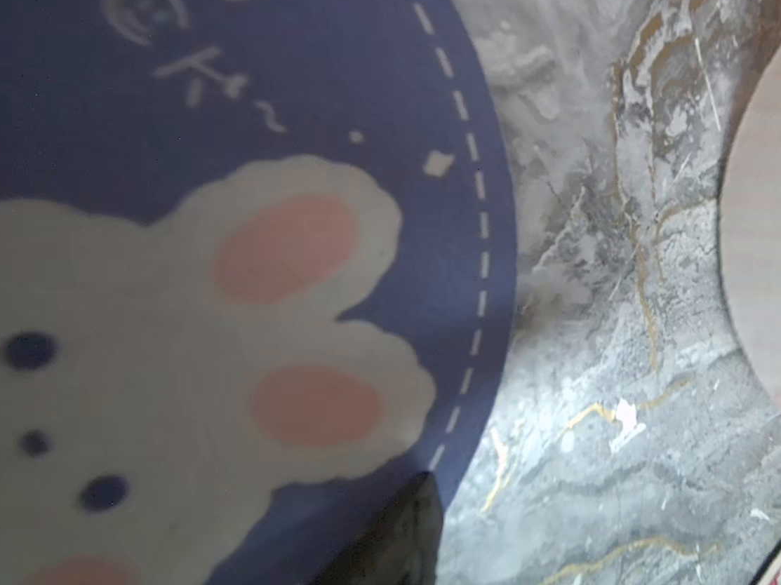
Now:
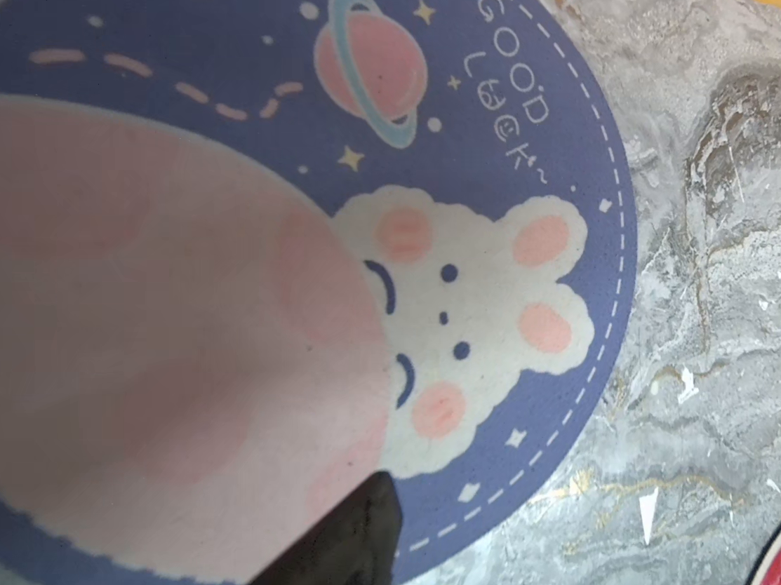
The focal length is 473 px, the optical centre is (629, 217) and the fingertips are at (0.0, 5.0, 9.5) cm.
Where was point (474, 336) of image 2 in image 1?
[133, 460]
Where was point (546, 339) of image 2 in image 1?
[325, 425]
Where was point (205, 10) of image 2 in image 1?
out of view
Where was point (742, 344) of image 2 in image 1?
[717, 345]
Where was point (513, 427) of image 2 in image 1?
out of view
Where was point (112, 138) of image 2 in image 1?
out of view
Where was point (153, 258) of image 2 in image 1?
out of view
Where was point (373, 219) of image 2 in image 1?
out of view
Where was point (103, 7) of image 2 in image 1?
out of view
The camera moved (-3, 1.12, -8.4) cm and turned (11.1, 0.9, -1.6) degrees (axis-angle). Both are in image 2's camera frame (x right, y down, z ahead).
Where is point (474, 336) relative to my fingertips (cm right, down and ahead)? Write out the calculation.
Same point in image 1: (133, 460)
Lens distortion: small
Without the rotation = (133, 460) rotated by (-11.1, -0.9, 1.6) degrees = (41, 579)
Shift in x = 41 - 474 = -433 px
Pixels from centre = 41 - 629 = -588 px
Depth = (focal length * move right - pixels from centre * move ahead) / shift = (473 * (-3) - (-588) * (-8.4)) / (-433) = (-1419 - 4939.2) / (-433) = -6358.2 / (-433) = 14.7 cm
Right of the camera ≈ -4.8 cm
Down from the camera ≈ 3.5 cm
From the fingertips = (right, down, depth) - fingertips = (-4.8, 3.5, 14.7) - (0.0, 5.0, 9.5) = (-4.8, -1.5, 5.2) cm
Between the fingers? no
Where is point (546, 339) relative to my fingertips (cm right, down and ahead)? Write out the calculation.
Same point in image 1: (325, 425)
Lens distortion: small
Without the rotation = (325, 425) rotated by (-11.1, -0.9, 1.6) degrees = (271, 539)
Shift in x = 271 - 546 = -275 px
Pixels from centre = 271 - 629 = -358 px
Depth = (focal length * move right - pixels from centre * move ahead) / shift = (473 * (-3) - (-358) * (-8.4)) / (-275) = (-1419 - 3007.2) / (-275) = -4426.2 / (-275) = 16.1 cm
Right of the camera ≈ -2.8 cm
Down from the camera ≈ 3.9 cm
From the fingertips = (right, down, depth) - fingertips = (-2.8, 3.9, 16.1) - (0.0, 5.0, 9.5) = (-2.8, -1.1, 6.6) cm
Between the fingers? no
